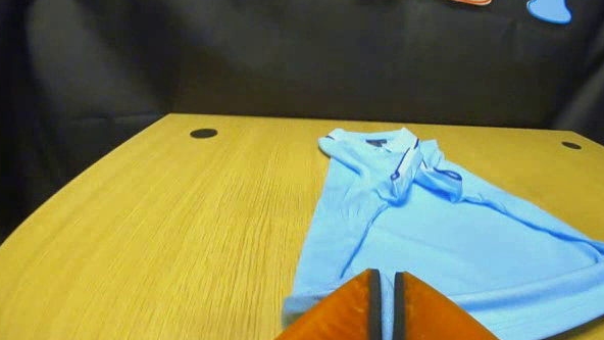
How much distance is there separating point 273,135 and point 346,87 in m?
0.205

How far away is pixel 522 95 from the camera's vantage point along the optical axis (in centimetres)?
65.0

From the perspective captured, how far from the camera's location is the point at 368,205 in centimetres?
36.2

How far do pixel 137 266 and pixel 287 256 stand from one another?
0.473 ft

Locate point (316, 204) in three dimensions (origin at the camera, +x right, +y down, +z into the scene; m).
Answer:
(0.016, 0.045, 0.376)

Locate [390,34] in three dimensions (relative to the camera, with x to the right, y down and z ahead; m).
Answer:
(0.172, -0.323, 0.609)

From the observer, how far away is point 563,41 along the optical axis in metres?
0.569

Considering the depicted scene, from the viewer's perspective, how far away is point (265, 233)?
1.059 ft

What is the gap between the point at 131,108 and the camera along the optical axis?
687 millimetres

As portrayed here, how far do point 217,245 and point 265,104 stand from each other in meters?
0.461

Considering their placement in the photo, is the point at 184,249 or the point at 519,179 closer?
the point at 184,249

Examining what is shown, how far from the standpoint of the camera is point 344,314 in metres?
0.113

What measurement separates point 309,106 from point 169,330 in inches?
22.94

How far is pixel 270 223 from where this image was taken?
0.340 m

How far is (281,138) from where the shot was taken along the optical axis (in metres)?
0.590

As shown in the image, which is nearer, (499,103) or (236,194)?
(236,194)

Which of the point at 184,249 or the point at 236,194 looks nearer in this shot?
the point at 184,249

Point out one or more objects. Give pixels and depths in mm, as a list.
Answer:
- wooden table [149,247]: 290 mm
- collar [403,160]: 444 mm
- light blue shirt [453,239]: 298 mm
